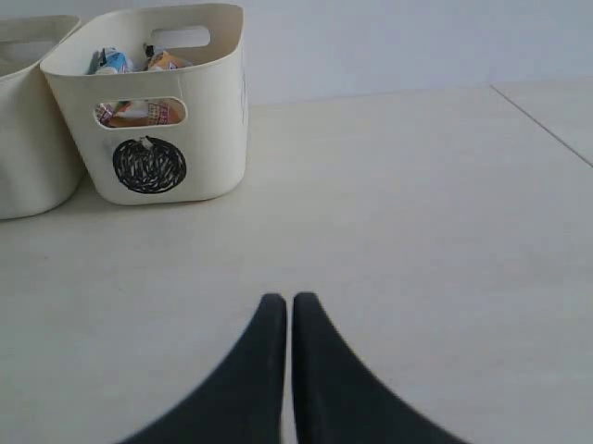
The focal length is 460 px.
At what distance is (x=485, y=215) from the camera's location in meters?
0.430

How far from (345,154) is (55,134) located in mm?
307

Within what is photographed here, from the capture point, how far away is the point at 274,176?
19.96 inches

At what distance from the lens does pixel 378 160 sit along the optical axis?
1.717ft

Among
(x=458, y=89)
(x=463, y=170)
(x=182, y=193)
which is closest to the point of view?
(x=182, y=193)

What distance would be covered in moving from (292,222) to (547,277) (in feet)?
0.712

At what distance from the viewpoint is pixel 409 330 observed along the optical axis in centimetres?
32.6

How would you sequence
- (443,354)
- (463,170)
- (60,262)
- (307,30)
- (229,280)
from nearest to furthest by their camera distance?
(443,354) → (229,280) → (60,262) → (463,170) → (307,30)

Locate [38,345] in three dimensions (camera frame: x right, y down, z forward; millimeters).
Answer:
(-186, 104, 334)

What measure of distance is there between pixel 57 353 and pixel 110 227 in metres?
0.146

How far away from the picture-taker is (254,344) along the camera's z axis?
0.289ft

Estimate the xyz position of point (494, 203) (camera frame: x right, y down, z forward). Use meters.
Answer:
(0.193, 0.001, 0.444)

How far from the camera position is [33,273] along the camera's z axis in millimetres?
398

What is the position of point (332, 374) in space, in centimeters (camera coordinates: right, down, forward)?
(0.6, 3.0, 7.9)

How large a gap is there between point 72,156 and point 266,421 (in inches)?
19.02

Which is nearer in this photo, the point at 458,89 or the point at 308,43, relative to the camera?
the point at 308,43

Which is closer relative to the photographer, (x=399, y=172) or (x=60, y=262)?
(x=60, y=262)

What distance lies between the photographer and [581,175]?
1.560ft

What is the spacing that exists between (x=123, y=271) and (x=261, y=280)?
0.121 metres

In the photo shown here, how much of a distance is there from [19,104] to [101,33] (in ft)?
0.570

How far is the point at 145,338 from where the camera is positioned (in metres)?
0.333

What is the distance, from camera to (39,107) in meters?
0.426

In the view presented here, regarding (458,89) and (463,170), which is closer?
(463,170)
